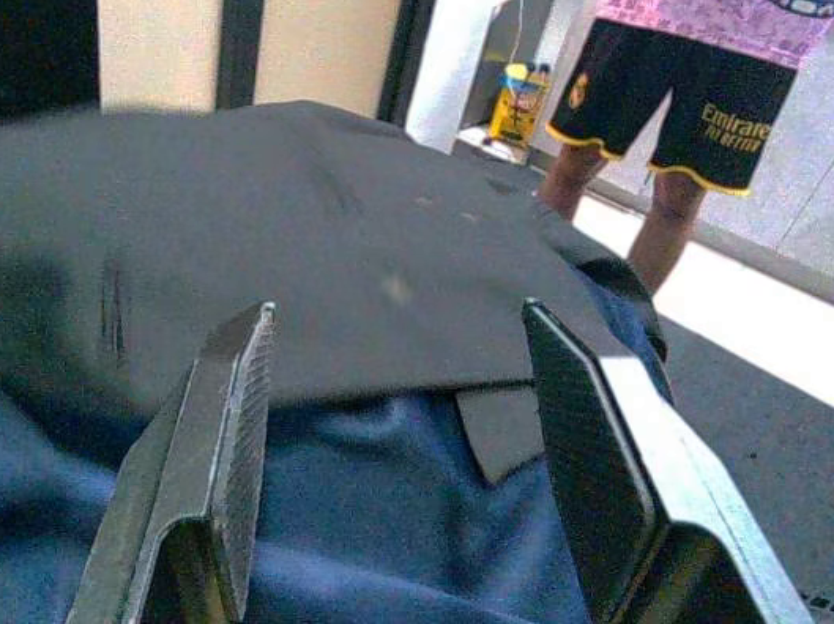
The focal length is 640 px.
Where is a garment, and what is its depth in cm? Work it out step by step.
Location: (729, 95)
Edge pixels: (651, 168), (691, 40)
Apparent span = sqrt((691 - 651)^2 + (168 - 40)^2) = 134 px
Physical span: about 21.6 cm
Depth = focal length * physical span / apparent span = 640 * 21.6 / 134 = 103.2 cm
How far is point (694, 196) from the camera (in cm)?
109.4
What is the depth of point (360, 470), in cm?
15.0
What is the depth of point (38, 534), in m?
0.117
